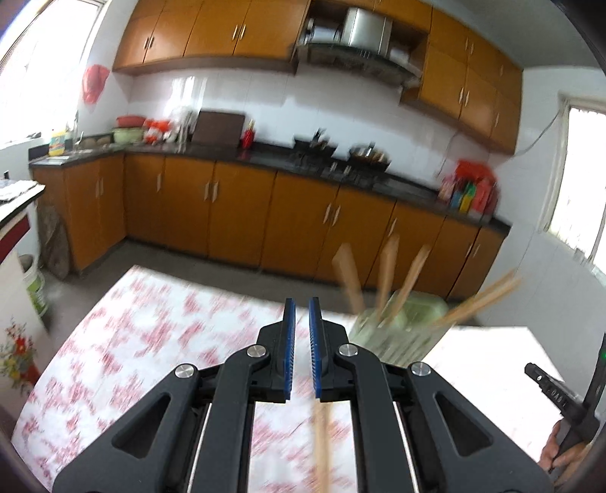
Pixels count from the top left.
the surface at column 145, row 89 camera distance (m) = 1.48
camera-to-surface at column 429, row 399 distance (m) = 0.05
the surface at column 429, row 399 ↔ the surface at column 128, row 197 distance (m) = 1.90
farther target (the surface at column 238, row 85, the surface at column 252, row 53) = surface at column 238, row 85
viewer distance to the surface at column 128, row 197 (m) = 1.35
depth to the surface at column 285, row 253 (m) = 1.55
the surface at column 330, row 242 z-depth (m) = 1.50
